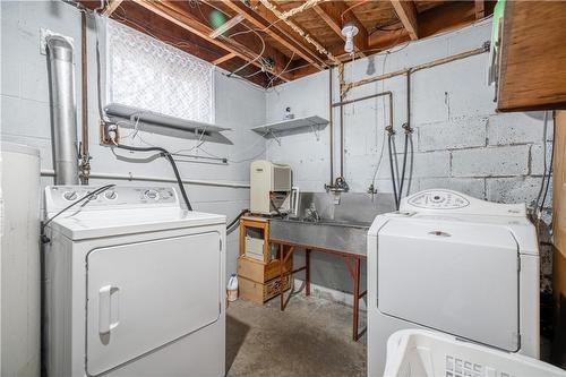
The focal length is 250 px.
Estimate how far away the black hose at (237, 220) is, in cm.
314.5
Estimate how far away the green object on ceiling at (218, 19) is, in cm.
241.4
